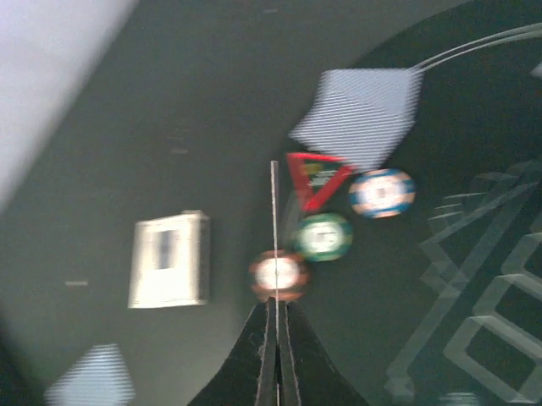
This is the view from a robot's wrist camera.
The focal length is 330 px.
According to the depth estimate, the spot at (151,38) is 0.50 m from the camera.
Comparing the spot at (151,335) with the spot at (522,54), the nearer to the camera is the spot at (522,54).
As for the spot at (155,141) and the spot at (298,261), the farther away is the spot at (155,141).
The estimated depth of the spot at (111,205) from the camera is 0.42 m.
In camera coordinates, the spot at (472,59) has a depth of 0.28 m.
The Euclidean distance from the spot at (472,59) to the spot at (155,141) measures 0.35 m.
